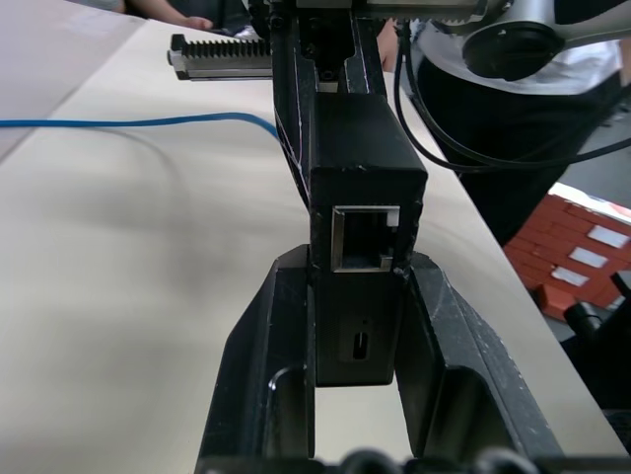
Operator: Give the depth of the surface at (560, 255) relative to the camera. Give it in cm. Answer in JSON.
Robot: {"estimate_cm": 125.2}
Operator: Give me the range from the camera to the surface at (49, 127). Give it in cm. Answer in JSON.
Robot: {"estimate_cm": 31.5}
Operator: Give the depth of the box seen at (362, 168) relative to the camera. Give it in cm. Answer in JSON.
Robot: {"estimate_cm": 6.8}
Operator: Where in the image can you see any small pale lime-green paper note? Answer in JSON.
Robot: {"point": null}
